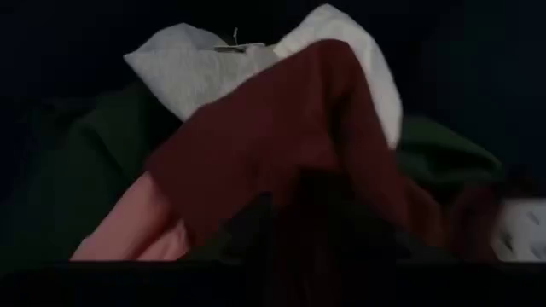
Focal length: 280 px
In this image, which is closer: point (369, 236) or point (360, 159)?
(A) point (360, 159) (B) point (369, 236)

B

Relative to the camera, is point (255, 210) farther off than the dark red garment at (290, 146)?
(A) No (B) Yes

A

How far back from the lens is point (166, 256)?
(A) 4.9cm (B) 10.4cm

B

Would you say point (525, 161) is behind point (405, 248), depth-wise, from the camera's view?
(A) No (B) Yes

B

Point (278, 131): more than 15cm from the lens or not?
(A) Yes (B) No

B

